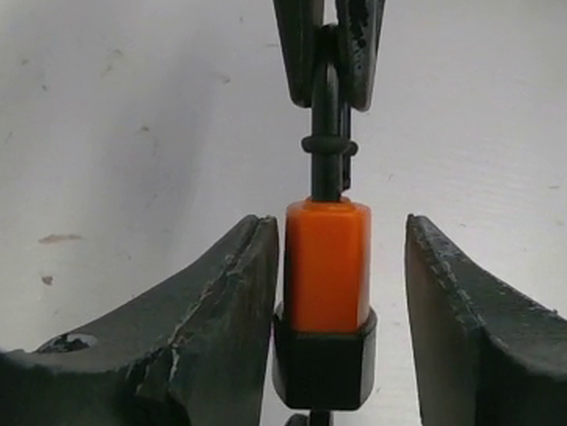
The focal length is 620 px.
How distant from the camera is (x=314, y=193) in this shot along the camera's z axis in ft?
0.437

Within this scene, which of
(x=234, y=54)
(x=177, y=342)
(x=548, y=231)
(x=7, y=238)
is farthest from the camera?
(x=234, y=54)

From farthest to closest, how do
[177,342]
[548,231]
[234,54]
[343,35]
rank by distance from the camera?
[234,54], [548,231], [343,35], [177,342]

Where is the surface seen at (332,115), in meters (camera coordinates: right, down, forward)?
(0.011, -0.021, 0.133)

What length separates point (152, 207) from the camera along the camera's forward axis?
25.3cm

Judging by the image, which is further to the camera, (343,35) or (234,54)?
(234,54)

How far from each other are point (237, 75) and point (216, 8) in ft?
0.134

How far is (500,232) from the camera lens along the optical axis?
0.860 feet

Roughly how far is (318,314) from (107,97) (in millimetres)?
180

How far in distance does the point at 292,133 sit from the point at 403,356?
10.5 centimetres

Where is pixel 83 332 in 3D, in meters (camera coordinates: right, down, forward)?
(-0.026, 0.015, 0.084)

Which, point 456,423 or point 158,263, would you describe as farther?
point 158,263

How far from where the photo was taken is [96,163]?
0.848 feet

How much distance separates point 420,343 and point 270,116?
0.174 m

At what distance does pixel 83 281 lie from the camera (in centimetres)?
23.9

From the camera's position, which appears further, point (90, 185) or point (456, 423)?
point (90, 185)

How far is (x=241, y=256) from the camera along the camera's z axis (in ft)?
0.380

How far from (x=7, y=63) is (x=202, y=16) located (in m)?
0.089

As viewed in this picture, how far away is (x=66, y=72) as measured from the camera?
274mm

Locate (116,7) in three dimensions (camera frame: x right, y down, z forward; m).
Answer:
(-0.079, -0.098, 0.290)

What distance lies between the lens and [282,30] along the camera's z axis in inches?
4.96

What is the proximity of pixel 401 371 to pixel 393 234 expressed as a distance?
0.183ft

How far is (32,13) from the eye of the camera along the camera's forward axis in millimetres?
285
